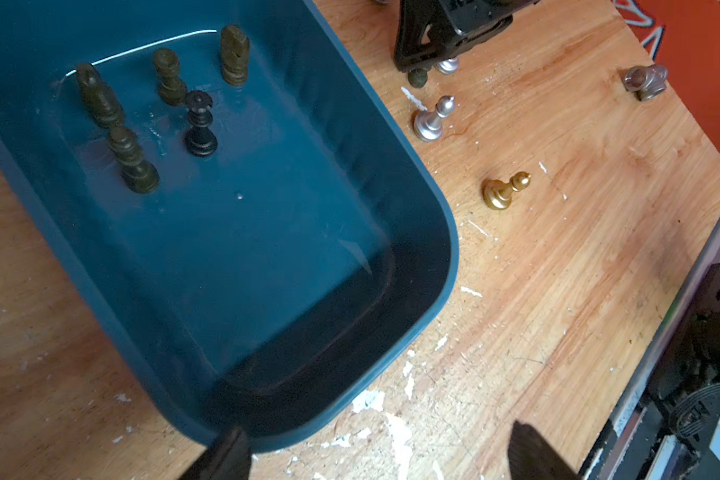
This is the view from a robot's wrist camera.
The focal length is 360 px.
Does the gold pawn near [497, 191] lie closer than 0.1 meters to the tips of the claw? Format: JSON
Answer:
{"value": false}
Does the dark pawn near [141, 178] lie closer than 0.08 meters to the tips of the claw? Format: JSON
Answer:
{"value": false}
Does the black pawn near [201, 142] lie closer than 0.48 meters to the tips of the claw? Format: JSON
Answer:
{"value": true}
